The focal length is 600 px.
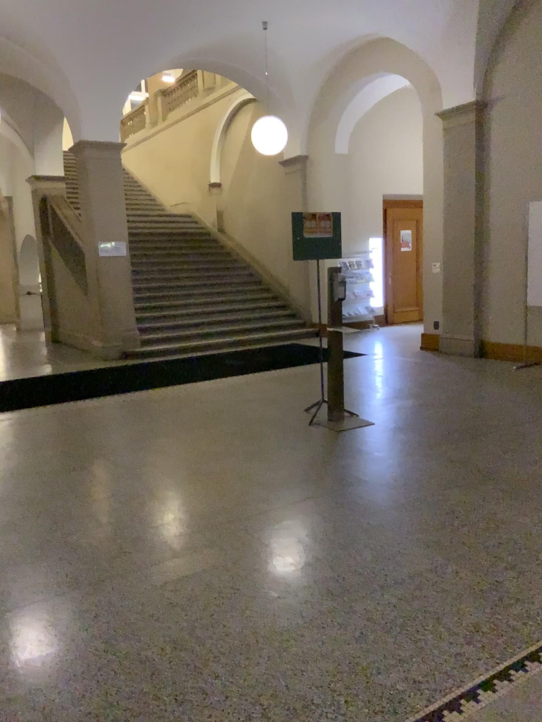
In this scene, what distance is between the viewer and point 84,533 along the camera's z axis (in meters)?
3.22

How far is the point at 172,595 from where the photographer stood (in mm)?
2564

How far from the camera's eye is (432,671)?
6.66ft

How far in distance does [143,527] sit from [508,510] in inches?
77.1

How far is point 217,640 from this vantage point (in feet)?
7.35

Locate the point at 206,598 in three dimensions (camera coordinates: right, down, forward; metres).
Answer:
(-0.27, 1.02, 2.53)

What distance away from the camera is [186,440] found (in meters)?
4.88

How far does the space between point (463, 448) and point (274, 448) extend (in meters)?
1.37

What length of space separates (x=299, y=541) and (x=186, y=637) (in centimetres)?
89

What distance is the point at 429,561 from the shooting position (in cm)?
276

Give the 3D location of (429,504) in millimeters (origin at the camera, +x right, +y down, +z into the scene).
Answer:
(891, 850, 3383)

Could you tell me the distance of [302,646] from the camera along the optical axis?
2.19m

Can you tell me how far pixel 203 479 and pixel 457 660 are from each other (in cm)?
218

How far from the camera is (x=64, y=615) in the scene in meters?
2.46

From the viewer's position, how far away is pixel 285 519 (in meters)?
3.29

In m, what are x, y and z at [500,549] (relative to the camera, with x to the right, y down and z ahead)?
(1.08, 0.92, 2.83)
